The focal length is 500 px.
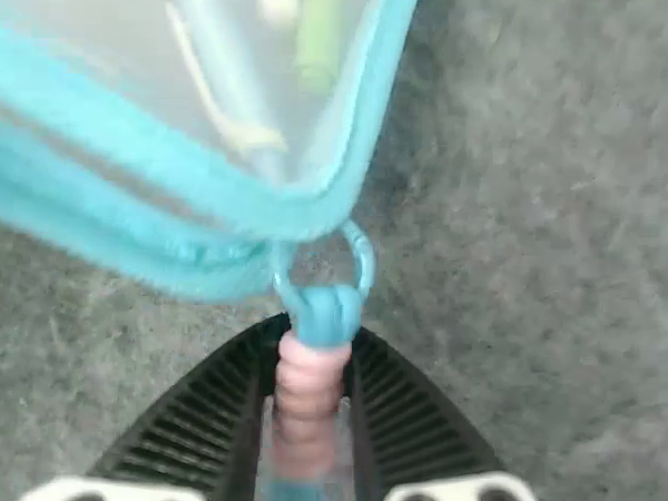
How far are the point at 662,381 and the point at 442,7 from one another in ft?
0.563

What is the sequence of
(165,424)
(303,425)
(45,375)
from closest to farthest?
(165,424)
(303,425)
(45,375)

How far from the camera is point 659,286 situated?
198 millimetres

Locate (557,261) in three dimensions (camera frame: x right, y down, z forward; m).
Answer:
(0.088, 0.004, 0.196)

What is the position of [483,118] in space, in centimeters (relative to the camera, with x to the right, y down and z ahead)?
(5.9, -5.2, 19.9)

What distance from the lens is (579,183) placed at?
20.0 centimetres

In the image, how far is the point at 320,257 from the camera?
0.616 ft

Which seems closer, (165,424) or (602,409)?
(165,424)

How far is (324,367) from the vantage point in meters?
0.112

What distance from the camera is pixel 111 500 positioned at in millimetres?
71

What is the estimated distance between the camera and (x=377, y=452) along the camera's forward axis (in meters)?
0.088

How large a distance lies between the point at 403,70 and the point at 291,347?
0.430 feet

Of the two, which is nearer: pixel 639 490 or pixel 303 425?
pixel 303 425

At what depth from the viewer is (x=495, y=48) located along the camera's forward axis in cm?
20.2

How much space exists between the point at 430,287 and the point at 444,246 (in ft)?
0.056

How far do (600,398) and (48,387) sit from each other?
0.661ft

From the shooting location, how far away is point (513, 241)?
0.195m

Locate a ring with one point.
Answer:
(363, 264)
